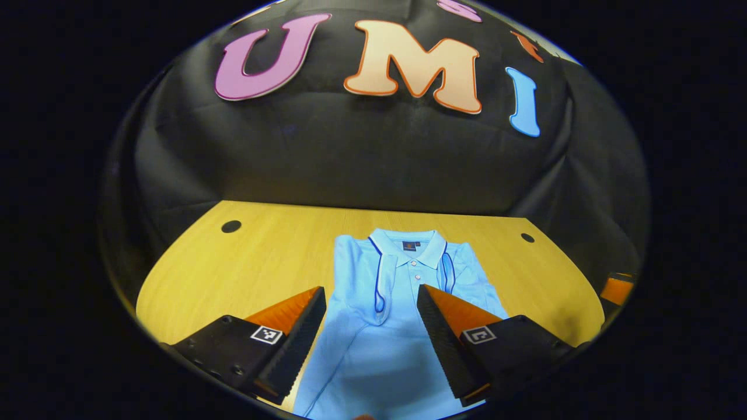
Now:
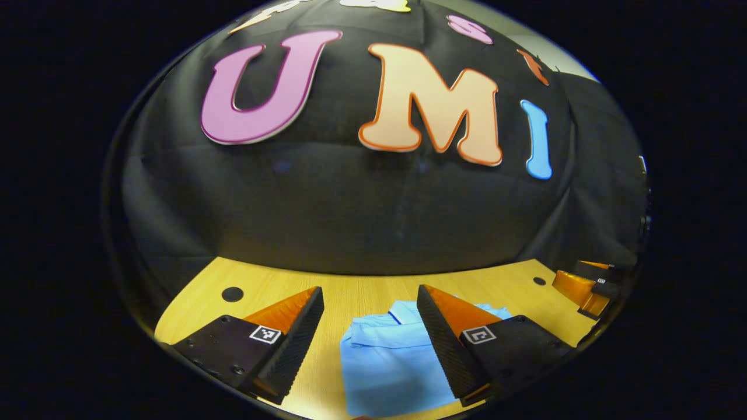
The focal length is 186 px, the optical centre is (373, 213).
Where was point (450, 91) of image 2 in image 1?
[427, 53]
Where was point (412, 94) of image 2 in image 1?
[390, 55]
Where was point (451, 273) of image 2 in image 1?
[437, 214]
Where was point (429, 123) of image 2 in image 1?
[405, 76]
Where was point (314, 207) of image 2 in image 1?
[308, 144]
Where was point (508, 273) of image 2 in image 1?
[496, 223]
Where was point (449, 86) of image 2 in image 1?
[427, 50]
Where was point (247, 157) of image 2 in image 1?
[255, 109]
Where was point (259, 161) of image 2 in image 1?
[264, 111]
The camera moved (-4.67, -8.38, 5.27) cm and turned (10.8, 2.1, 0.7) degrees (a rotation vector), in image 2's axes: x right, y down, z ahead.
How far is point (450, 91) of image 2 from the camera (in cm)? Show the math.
Match in image 1: (427, 53)
Lens distortion: too large to triangulate
Depth by eye ≈ 27.8 cm
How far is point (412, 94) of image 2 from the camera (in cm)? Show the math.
Match in image 1: (390, 55)
Lens distortion: too large to triangulate
Depth by eye ≈ 27.1 cm
